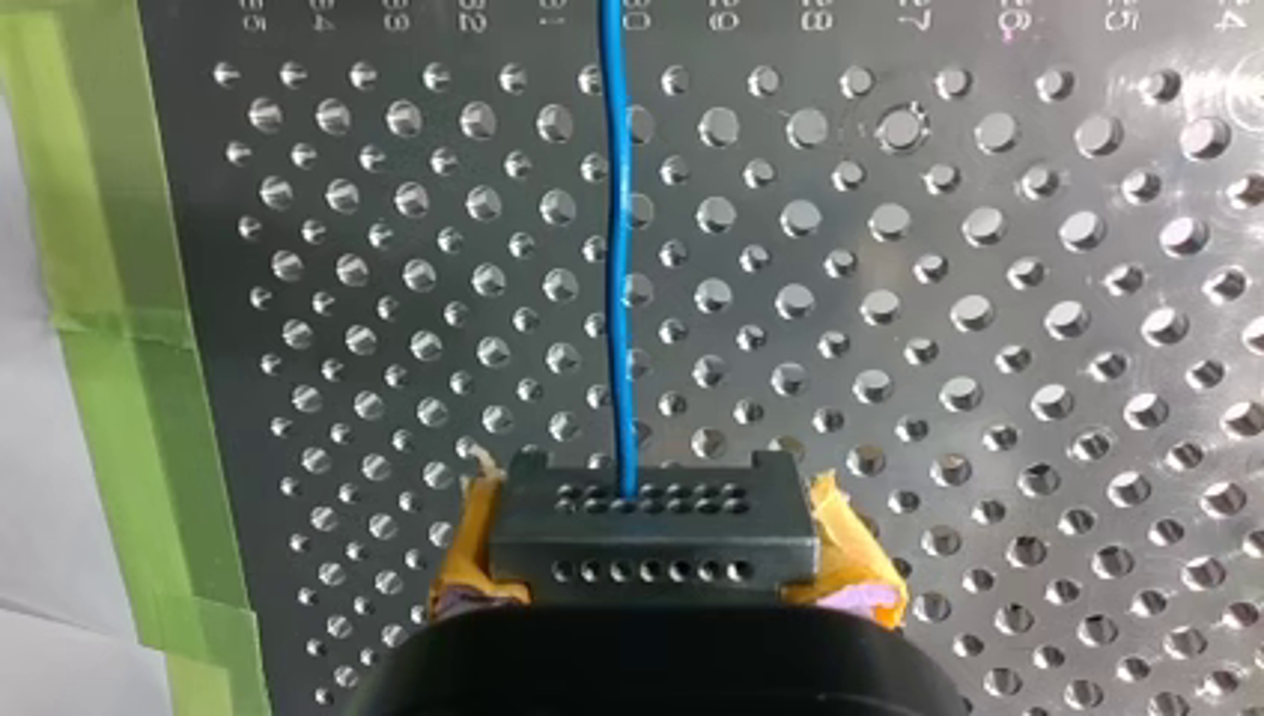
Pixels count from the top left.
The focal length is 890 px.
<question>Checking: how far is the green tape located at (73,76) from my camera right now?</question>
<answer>about 25cm</answer>
